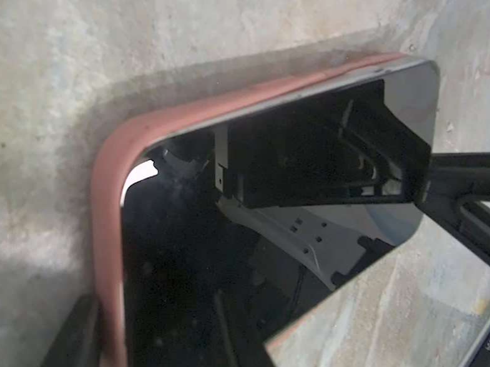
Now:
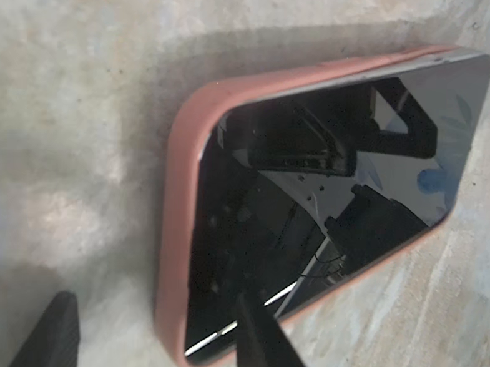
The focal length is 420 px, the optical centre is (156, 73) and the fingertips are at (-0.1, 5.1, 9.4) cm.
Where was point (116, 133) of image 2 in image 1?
[0, 217]
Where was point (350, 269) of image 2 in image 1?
[297, 313]
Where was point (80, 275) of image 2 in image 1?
out of view
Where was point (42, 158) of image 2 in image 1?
out of view
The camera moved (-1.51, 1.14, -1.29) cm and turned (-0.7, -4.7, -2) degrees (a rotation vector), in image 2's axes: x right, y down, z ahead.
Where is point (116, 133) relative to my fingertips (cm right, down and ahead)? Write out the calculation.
In image 1: (0, 217)
Lens distortion: small
With the camera's turn undone = (0, 217) rotated by (0.7, 4.7, 2) degrees = (34, 203)
Disparity in x = 34 - 116 = -82 px
Pixels from centre = 34 - 156 = -122 px
Depth = (focal length · move right - pixels from centre · move ahead) / disparity = (420 · (-1.51) - (-122) · (-1.29)) / (-82) = (-634.2 - 157.38) / (-82) = -791.58 / (-82) = 9.7 cm
Right of the camera = (x - centre x) · depth / focal length = (116 - 156) · 9.7 / 420 = -0.9 cm
Down from the camera = (y - centre y) · depth / focal length = (133 - 73) · 9.7 / 420 = 1.4 cm
From the fingertips = (right, down, depth) - fingertips = (-0.9, 1.4, 9.7) - (-0.1, 5.1, 9.4) = (-0.8, -3.7, 0.3) cm
Between the fingers? no
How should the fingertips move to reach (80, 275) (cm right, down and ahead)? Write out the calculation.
In image 1: out of view, so can't triangulate
Estimated depth ≈ 9.8 cm
Right of the camera ≈ -1.8 cm
Down from the camera ≈ 4.4 cm
From the fingertips = (right, down, depth) - fingertips = (-1.8, 4.4, 9.8) - (-0.1, 5.1, 9.4) = (-1.7, -0.7, 0.4) cm
Between the fingers? maybe
